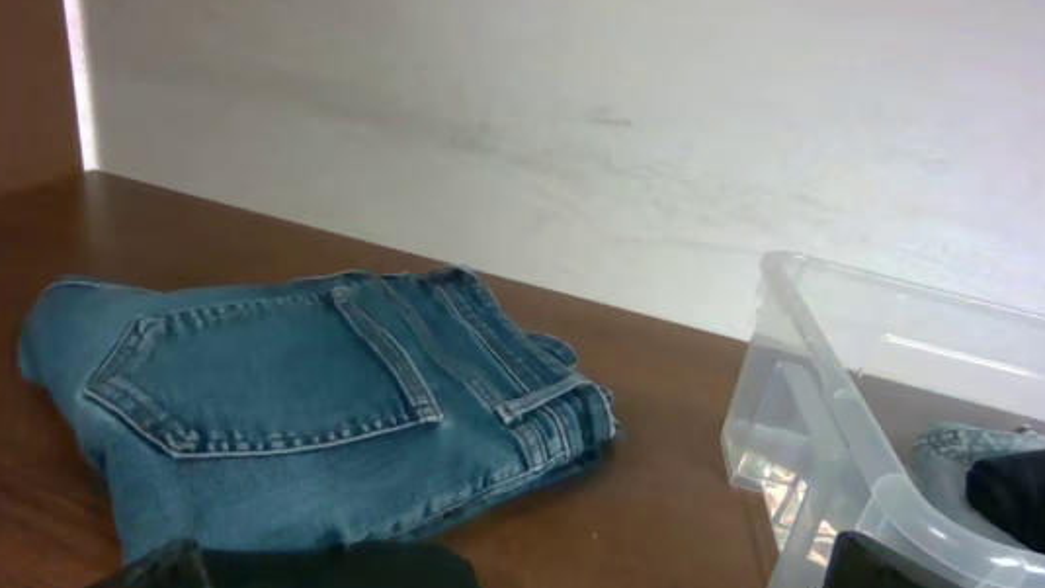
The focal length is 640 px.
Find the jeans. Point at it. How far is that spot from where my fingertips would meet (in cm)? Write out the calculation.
Where the fingertips would meet: pixel (518, 569), depth ≈ 9.5 cm
Jeans: pixel (311, 413), depth ≈ 31.0 cm
Ahead = object depth - fingertip depth = 31.0 - 9.5 = 21.5 cm
Right of the fingertips ≈ -10.3 cm
Down from the fingertips ≈ -0.1 cm
Total distance = √(ahead² + right² + down²) = √(21.5² + (-10.3)² + (-0.1)²) = 23.8 cm
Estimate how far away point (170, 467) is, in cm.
25.6
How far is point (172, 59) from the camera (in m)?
0.611
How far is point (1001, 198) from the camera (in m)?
0.527
